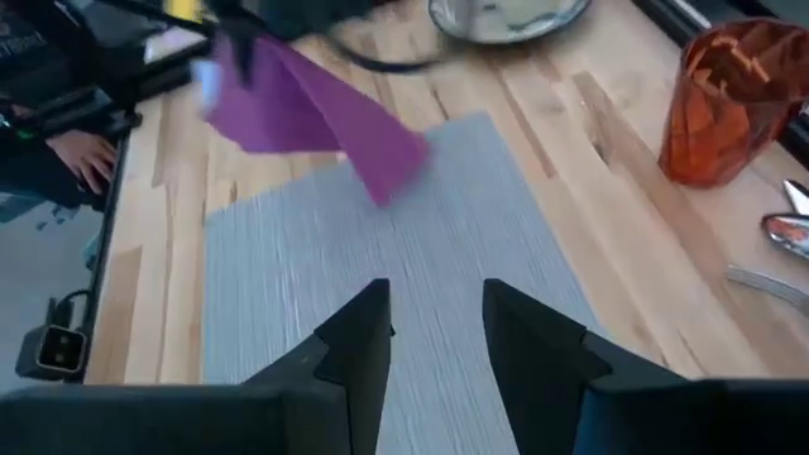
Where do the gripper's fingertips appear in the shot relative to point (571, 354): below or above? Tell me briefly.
In the shot, the gripper's fingertips are above point (571, 354).

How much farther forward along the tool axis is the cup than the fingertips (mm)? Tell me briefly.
The cup: 271 mm.

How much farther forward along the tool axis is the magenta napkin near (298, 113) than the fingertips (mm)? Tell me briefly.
The magenta napkin: 299 mm.

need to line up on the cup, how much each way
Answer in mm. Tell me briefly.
About 278 mm right and 55 mm up.

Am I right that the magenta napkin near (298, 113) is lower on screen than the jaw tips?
No.

